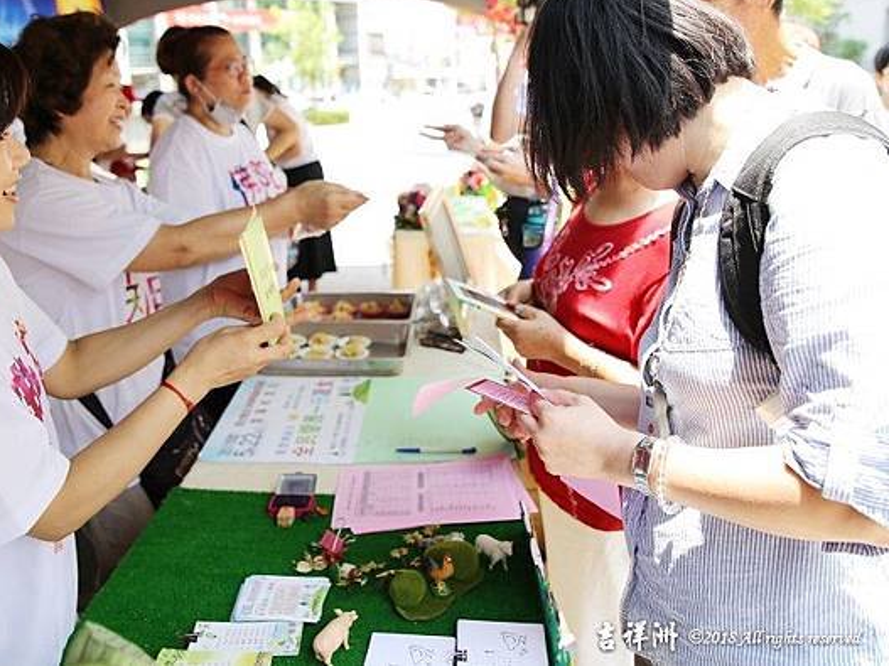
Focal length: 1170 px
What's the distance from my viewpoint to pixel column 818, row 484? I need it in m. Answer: 1.16 metres from the camera.
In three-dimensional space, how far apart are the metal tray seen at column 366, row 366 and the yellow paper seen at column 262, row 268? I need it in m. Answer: Around 0.80 metres.
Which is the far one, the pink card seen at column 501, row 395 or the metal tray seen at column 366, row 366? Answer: The metal tray is the farther one.
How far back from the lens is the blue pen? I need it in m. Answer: It's 1.94 metres away.
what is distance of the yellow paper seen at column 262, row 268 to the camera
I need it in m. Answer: The yellow paper seen at column 262, row 268 sits about 1.58 metres away.
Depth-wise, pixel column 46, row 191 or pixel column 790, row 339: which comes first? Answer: That's pixel column 790, row 339.
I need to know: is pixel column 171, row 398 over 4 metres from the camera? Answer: no
